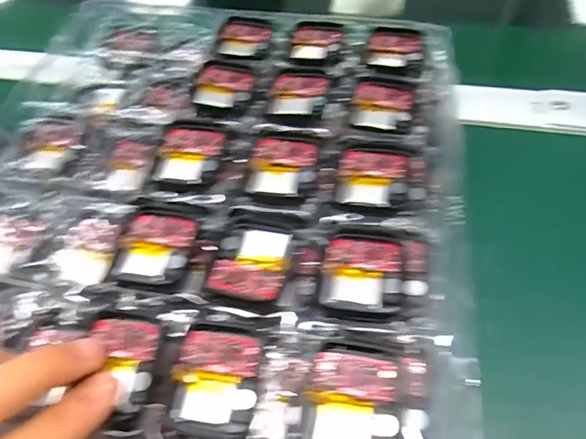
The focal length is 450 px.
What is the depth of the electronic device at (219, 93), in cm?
27.0
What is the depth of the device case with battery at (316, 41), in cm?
29.8
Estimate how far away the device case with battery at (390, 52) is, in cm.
28.8
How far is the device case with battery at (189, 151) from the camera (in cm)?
24.5
